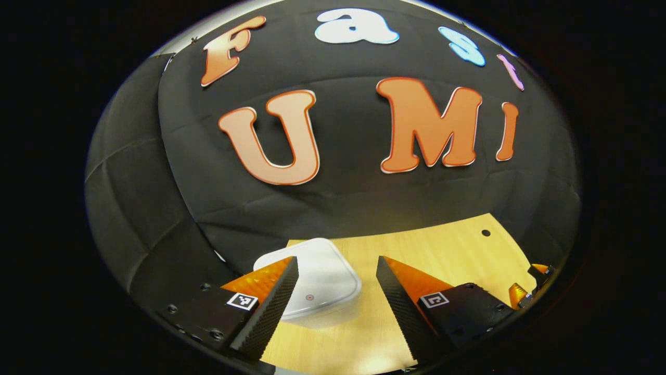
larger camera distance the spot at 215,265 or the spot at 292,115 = spot at 215,265
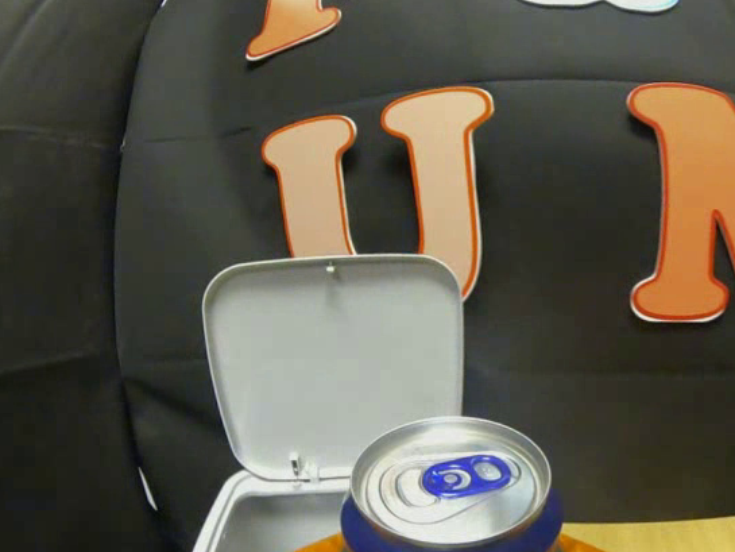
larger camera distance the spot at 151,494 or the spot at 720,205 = spot at 151,494
